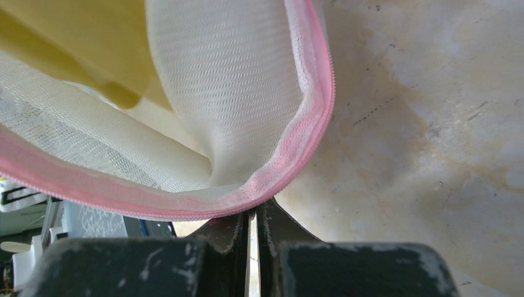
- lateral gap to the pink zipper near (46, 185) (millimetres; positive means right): -66
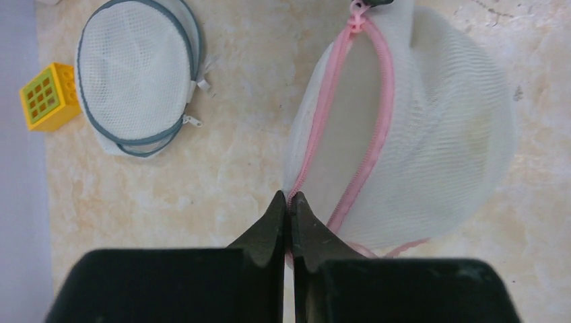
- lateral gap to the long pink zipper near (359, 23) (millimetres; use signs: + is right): 32
